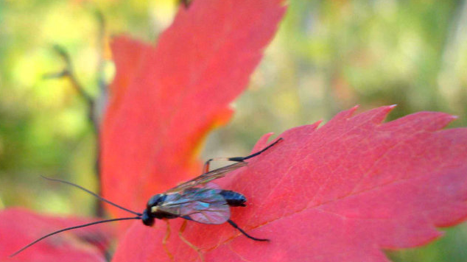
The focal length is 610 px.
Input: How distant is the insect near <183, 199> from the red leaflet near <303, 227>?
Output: 19 mm.
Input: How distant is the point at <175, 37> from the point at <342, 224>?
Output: 34 mm.
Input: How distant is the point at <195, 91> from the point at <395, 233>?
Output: 32 mm.
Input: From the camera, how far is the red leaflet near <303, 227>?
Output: 55 mm.
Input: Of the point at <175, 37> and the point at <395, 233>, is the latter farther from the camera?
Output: No.
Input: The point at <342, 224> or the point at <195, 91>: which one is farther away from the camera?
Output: The point at <195, 91>.
